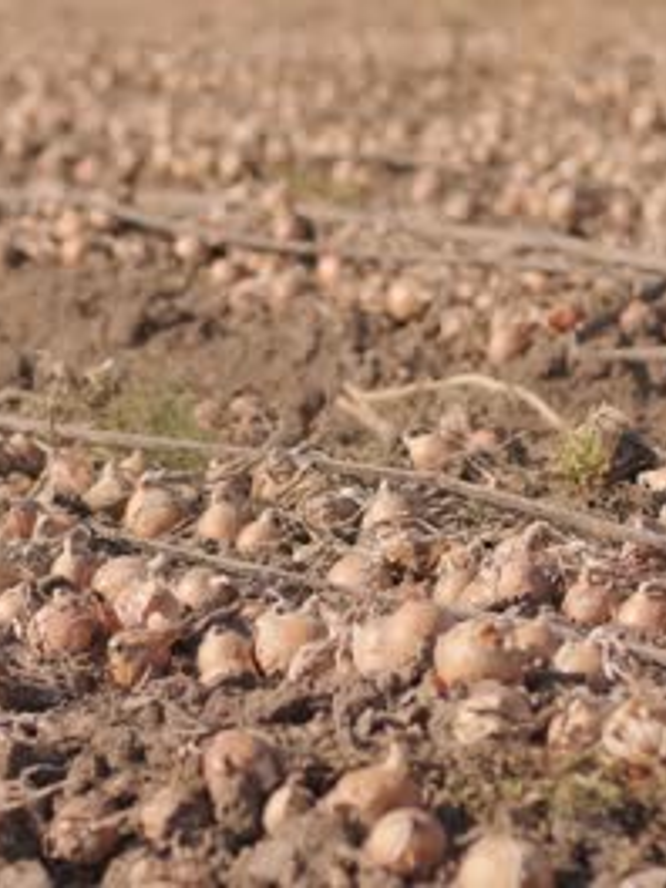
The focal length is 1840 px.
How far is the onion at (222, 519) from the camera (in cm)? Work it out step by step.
Edge pixels: (231, 499), (210, 541)
True size ≈ 9.2 cm
Size in pixels = √((231 − 210)² + (541 − 499)²) = 47 px
Depth = focal length × true size / size in pixels = 1840 × 9.2 / 47 = 360.2 cm
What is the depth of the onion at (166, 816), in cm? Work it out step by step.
Edge pixels: (134, 812), (207, 812)
True size ≈ 10.4 cm
Size in pixels = 207 − 134 = 73 px
Depth = focal length × true size / size in pixels = 1840 × 10.4 / 73 = 262.1 cm
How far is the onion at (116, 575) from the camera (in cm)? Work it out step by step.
Edge pixels: (93, 590), (146, 557)
True size ≈ 11.4 cm
Size in pixels = √((146 − 93)² + (590 − 557)²) = 62 px
Depth = focal length × true size / size in pixels = 1840 × 11.4 / 62 = 338.3 cm
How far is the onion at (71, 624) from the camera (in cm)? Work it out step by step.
Edge pixels: (25, 628), (107, 628)
True size ≈ 14.3 cm
Size in pixels = 107 − 25 = 82 px
Depth = focal length × true size / size in pixels = 1840 × 14.3 / 82 = 320.9 cm
